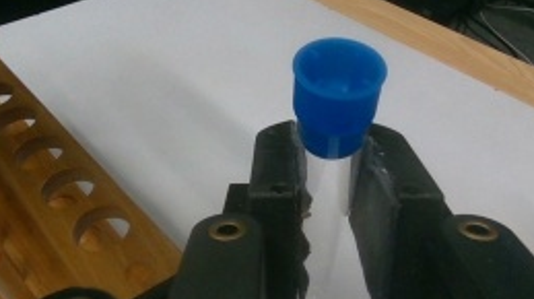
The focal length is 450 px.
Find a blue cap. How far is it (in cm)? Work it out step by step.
Position in the image: (339, 64)
Edge pixels: (340, 40), (340, 157)
Apparent span = 157 - 40 = 117 px
Actual span: about 1.9 cm
Depth = focal length * actual span / apparent span = 450 * 1.9 / 117 = 7.3 cm
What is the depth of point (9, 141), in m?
0.218
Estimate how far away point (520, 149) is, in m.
0.344
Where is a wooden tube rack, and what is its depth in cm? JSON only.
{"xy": [52, 225], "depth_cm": 18.3}
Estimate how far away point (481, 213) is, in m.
0.298
